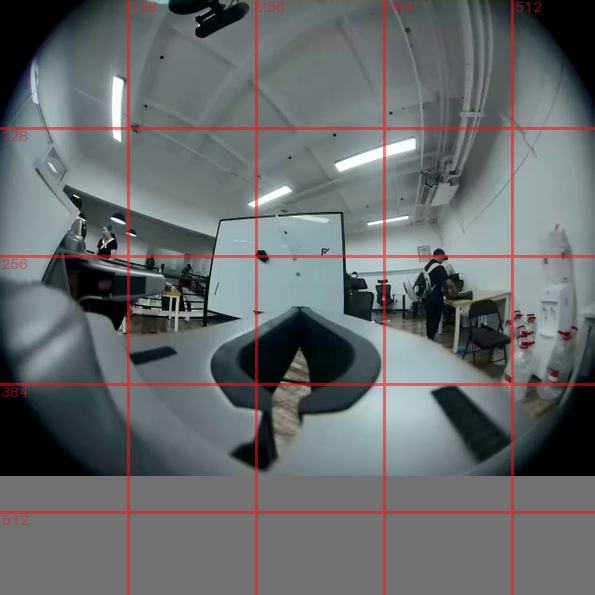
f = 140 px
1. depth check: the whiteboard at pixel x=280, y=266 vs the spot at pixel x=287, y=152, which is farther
The spot at pixel x=287, y=152
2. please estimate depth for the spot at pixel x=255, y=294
1.07m
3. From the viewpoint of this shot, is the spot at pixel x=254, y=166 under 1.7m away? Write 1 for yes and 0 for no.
0
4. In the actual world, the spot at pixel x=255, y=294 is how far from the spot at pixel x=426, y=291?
2.48m
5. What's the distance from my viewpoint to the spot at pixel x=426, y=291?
1.70m
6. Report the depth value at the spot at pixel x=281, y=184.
3.96m
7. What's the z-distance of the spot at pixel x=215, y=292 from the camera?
1.15m
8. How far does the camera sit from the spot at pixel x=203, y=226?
3.81m
